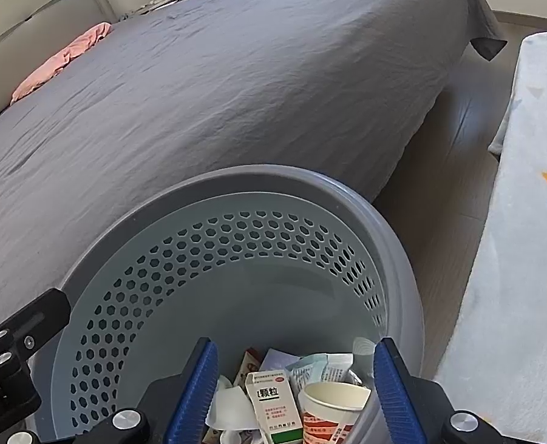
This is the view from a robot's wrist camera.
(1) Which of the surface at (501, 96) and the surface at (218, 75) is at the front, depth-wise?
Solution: surface at (218, 75)
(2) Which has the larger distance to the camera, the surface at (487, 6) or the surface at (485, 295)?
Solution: surface at (487, 6)
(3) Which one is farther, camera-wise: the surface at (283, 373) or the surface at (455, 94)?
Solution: surface at (455, 94)
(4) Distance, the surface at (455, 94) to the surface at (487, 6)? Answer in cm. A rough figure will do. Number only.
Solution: 39
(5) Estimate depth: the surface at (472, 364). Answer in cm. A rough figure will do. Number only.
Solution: 14
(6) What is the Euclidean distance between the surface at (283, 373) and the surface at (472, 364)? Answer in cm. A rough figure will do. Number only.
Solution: 25
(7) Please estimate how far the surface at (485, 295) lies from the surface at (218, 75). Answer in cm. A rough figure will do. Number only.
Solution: 38
